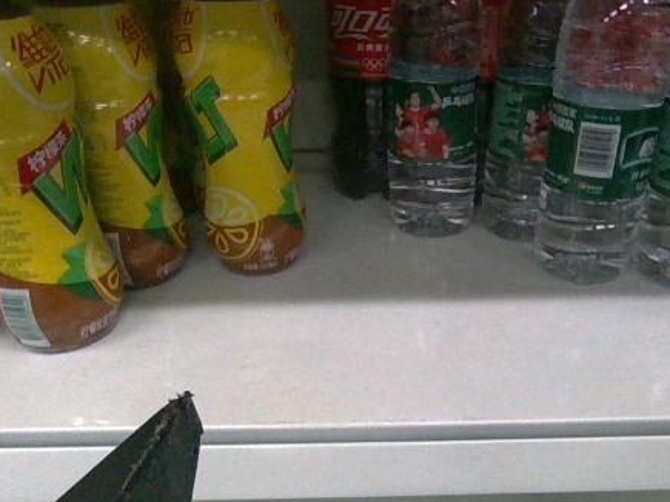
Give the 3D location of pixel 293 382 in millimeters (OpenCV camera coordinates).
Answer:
(-21, 69, 323)

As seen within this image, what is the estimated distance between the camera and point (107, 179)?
1.183ft

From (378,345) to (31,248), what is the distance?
0.601ft

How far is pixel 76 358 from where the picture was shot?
349mm

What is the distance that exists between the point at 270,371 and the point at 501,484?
5.18 inches

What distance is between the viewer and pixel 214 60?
1.155ft

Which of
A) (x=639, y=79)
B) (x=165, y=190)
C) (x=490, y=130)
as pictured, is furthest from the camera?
(x=490, y=130)

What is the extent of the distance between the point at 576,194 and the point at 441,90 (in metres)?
0.11

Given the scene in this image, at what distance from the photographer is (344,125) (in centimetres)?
50.2

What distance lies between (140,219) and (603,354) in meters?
0.28

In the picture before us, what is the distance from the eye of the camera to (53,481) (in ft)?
0.97

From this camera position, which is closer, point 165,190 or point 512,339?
point 512,339

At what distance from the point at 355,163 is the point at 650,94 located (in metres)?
0.23

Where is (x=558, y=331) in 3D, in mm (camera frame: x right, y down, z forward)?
(130, 47, 350)

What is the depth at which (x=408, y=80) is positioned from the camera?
414 mm

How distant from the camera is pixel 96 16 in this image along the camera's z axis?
0.33 meters

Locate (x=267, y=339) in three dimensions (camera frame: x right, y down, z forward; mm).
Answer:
(-38, 51, 358)

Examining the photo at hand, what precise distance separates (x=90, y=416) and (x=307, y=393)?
0.340 ft

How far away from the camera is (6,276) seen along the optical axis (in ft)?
1.07

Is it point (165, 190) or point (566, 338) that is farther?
point (165, 190)

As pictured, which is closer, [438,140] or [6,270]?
[6,270]

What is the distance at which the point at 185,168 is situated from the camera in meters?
0.43

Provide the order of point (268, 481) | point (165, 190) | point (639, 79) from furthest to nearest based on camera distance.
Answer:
point (165, 190), point (639, 79), point (268, 481)
